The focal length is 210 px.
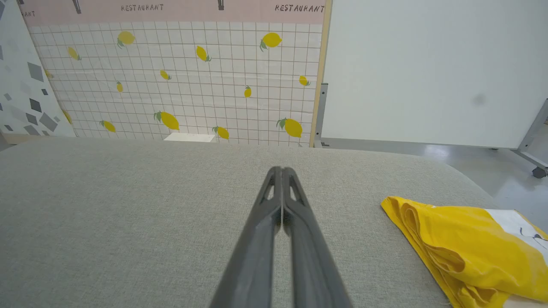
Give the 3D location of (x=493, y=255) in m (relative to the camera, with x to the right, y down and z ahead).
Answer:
(0.230, 0.106, 0.210)

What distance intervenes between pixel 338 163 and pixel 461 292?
0.262m

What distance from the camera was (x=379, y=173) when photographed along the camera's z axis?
39.6 centimetres

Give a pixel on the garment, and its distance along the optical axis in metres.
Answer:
(462,244), 0.229 metres

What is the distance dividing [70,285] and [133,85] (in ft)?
3.149

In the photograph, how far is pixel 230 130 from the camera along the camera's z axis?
1012mm

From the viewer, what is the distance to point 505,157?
1.173 m

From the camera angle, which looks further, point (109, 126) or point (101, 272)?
point (109, 126)

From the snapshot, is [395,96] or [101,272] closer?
[101,272]

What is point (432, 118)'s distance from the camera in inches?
42.54

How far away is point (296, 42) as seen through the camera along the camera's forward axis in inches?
31.37

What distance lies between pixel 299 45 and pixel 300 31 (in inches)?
1.88

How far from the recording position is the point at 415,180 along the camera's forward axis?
0.382m

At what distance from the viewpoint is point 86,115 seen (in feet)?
3.423

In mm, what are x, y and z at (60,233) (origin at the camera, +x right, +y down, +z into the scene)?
(-271, 100, 254)

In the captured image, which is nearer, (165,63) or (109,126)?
(165,63)

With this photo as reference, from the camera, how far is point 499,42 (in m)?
0.876

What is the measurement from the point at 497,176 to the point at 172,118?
1.631 m
